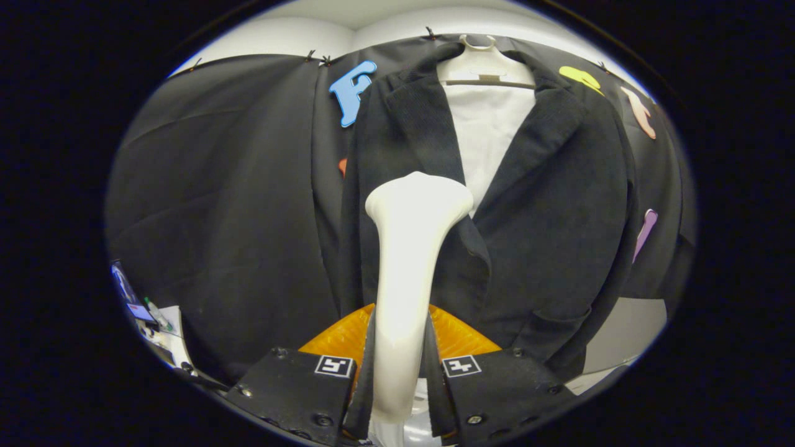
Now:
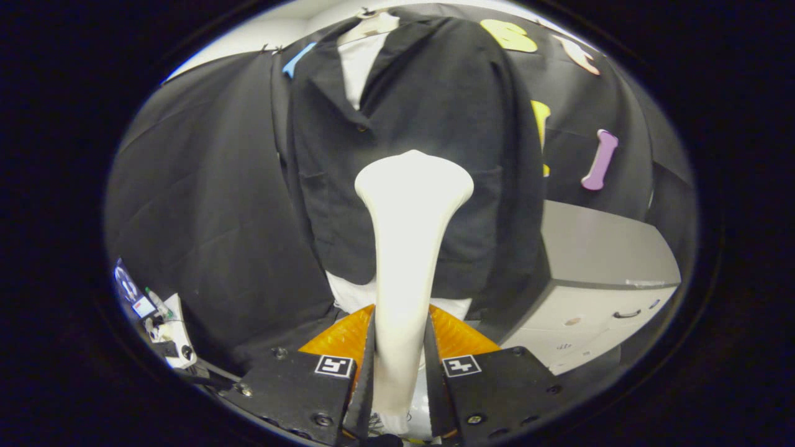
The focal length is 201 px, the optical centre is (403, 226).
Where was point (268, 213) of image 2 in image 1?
[293, 252]
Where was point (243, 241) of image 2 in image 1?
[261, 277]
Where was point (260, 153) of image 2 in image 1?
[293, 184]
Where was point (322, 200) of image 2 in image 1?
hidden
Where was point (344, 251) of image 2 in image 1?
hidden
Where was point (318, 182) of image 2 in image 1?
hidden
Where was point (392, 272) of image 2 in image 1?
moved
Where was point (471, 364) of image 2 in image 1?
on the gripper
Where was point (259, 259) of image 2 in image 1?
[276, 296]
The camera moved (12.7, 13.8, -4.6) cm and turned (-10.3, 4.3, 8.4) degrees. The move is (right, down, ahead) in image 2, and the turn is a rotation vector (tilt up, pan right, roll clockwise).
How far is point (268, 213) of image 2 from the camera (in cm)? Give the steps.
Same point in image 1: (293, 252)
Lens distortion: too large to triangulate
Depth by eye ~ 79.6 cm
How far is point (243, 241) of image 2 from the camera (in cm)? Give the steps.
Same point in image 1: (261, 277)
Lens distortion: too large to triangulate
Depth by eye ~ 71.0 cm
